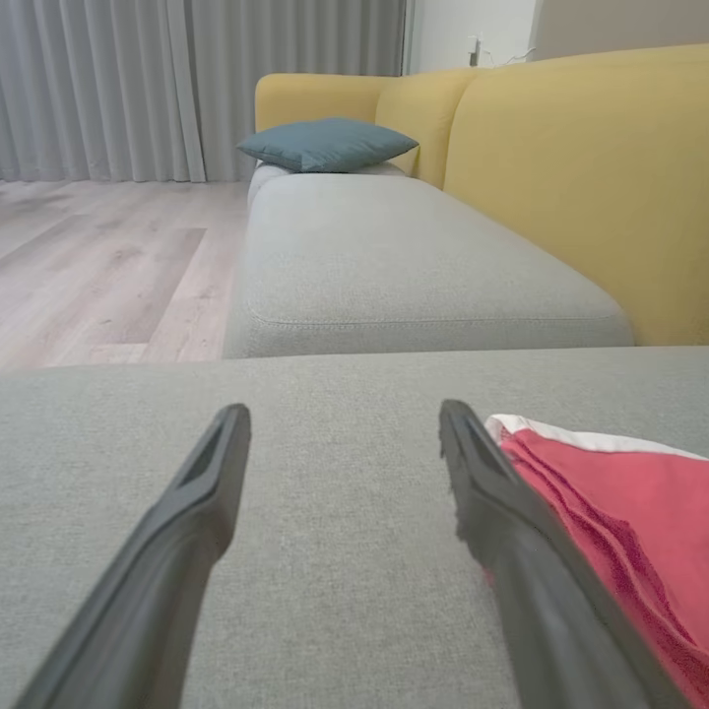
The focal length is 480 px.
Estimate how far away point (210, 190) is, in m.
3.170
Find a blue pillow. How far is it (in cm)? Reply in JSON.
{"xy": [335, 144], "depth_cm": 156.4}
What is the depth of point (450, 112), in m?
1.497
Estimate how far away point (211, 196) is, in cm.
299.3
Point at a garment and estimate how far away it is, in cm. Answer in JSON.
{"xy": [684, 567], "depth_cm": 16.8}
